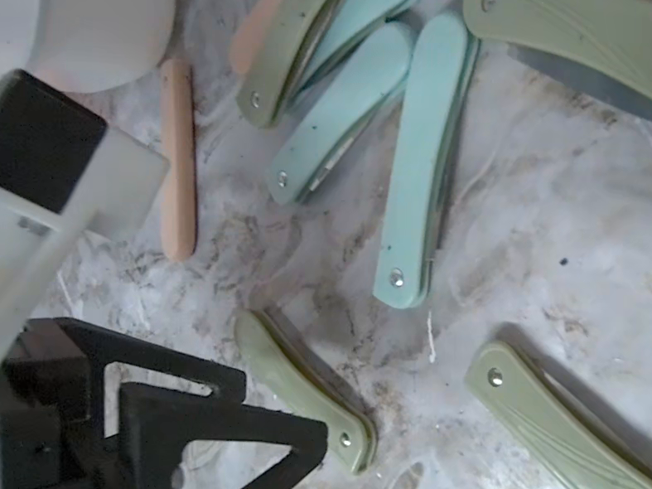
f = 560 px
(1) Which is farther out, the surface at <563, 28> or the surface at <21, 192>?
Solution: surface at <21, 192>
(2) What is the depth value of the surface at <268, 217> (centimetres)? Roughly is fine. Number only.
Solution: 29
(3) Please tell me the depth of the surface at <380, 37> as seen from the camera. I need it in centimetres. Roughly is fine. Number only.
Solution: 21
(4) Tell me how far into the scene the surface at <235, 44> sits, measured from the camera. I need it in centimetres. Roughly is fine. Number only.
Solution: 28
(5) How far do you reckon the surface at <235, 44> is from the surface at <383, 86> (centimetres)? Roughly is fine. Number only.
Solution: 10
